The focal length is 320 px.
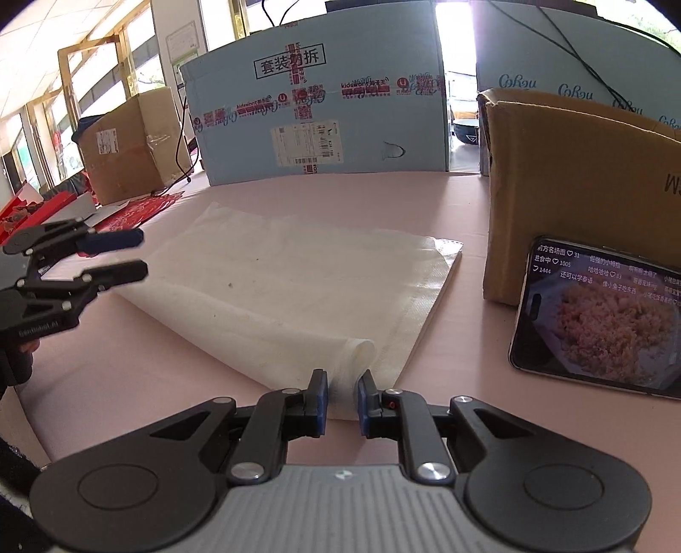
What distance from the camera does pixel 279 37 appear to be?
370 millimetres

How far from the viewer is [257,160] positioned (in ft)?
1.752

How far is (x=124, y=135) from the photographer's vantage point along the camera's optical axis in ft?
2.052

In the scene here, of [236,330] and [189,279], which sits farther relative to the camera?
[189,279]

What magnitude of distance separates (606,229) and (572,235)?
0.068 feet

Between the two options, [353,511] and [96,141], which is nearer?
[353,511]

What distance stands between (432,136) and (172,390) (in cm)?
45.3

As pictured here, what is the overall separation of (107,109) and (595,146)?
4316mm

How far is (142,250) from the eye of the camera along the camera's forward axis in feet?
1.310

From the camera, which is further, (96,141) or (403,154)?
(96,141)

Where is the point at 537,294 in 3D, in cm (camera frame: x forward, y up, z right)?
(14.7, 0.5, 10.4)

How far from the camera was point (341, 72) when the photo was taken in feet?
1.280

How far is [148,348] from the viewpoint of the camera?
0.226 metres

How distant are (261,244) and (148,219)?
1.163ft

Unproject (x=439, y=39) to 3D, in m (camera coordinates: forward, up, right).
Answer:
(0.311, 0.363, 0.134)

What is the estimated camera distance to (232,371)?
197mm

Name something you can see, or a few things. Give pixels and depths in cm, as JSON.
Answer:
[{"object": "blue printed box", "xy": [324, 115], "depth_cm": 44.6}, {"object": "brown cardboard box", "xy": [583, 192], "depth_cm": 11.7}, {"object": "white shopping bag", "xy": [294, 294], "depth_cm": 25.5}, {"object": "soft roll", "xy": [298, 353], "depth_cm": 16.8}, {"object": "lit phone", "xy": [605, 319], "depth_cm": 12.9}]

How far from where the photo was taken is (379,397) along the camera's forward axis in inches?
4.29
